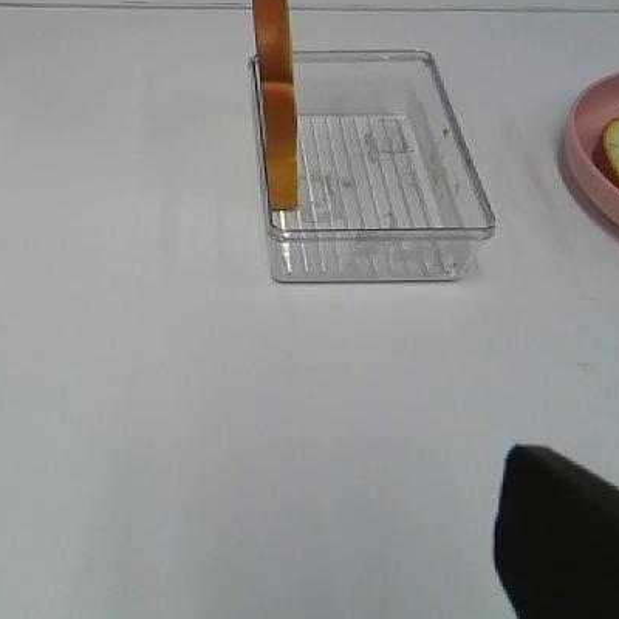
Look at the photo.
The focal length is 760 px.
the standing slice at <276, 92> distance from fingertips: 365 millimeters.
